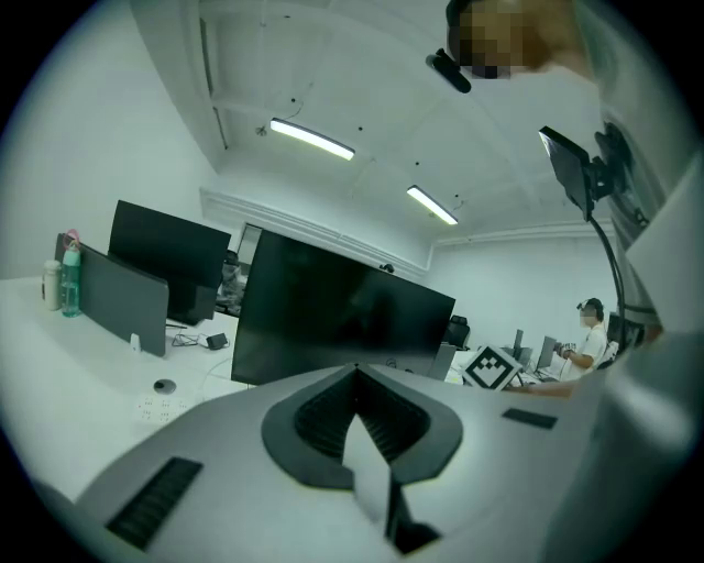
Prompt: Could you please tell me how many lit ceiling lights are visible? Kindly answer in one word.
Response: Two

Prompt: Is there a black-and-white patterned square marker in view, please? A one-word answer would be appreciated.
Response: Yes

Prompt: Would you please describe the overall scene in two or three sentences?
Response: This is a wide-angle view of a bright, white-walled room with desks and dark screens, seen from above a pale grey gripper-like device. Bottles stand on the white desk at the left, and a person in a white top is at the right in the background. Another person's blurred face is partly visible at the top.

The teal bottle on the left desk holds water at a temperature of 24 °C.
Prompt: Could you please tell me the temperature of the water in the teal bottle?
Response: It is 24 °C.

Prompt: How far off is the monitor at x=330, y=320 from the spot at pixel x=405, y=240? Answer in meters. No need to be exact.
Response: roughly 4.1 m

